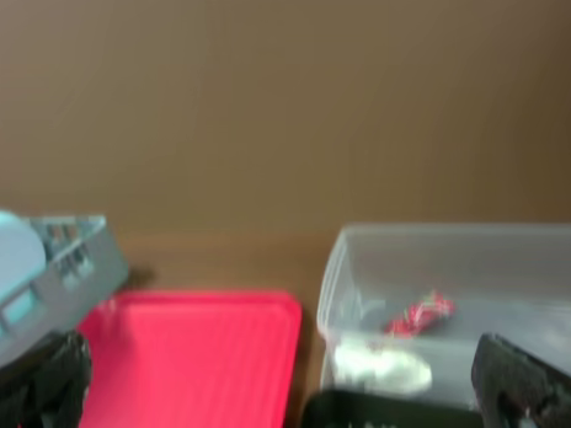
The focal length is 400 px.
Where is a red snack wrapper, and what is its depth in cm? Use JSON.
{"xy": [435, 309], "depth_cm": 45.3}
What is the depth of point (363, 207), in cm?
65.5
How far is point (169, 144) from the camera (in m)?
0.676
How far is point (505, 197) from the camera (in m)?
0.600
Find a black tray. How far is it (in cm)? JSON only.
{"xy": [339, 408], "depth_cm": 35.6}
